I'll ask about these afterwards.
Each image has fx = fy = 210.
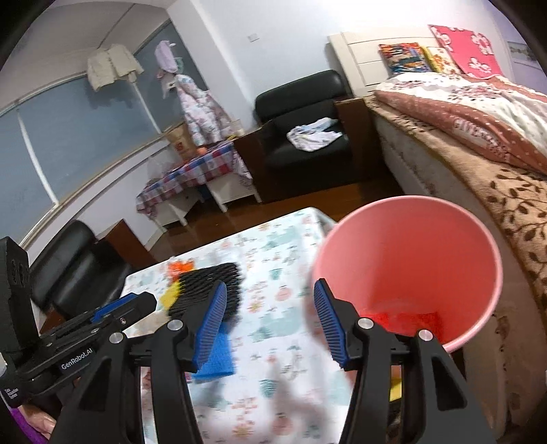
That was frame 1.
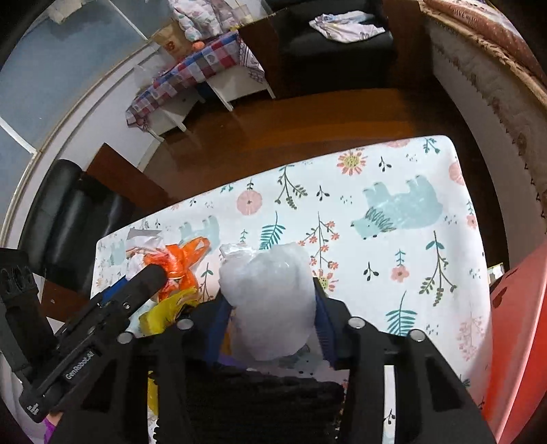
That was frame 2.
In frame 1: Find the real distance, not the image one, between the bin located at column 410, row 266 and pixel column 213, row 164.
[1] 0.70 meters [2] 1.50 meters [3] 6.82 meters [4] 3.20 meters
[2] 1.50 meters
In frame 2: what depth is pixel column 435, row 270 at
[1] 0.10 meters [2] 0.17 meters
[1] 0.10 meters
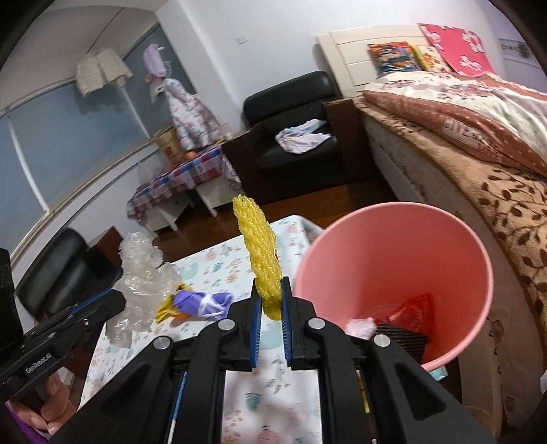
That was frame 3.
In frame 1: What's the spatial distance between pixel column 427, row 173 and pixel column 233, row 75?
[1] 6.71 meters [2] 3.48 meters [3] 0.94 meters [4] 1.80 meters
[4] 1.80 meters
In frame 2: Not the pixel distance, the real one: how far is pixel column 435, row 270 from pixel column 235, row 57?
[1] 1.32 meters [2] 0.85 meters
[1] 1.32 meters
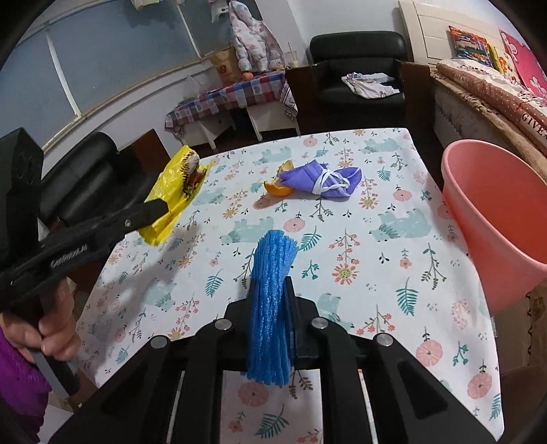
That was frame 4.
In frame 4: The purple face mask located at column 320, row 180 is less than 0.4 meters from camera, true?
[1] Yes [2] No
[1] Yes
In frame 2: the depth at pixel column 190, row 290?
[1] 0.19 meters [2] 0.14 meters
[2] 0.14 meters
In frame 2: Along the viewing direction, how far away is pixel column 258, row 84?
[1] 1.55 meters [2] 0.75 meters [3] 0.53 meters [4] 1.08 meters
[4] 1.08 meters
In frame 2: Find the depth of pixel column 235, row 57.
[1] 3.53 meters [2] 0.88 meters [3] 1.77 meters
[2] 0.88 meters
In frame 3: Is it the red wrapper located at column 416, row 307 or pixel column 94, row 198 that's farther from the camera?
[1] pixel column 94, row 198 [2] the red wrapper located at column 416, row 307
[1] pixel column 94, row 198
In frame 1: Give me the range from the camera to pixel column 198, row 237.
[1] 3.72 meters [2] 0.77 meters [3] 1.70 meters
[3] 1.70 meters
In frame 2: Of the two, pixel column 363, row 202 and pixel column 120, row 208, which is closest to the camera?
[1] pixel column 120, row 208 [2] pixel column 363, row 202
[2] pixel column 363, row 202
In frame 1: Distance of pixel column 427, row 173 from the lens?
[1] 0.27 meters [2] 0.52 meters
[2] 0.52 meters
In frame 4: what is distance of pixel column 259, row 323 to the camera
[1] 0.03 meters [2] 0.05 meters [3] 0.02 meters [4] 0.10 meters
[4] 0.10 meters
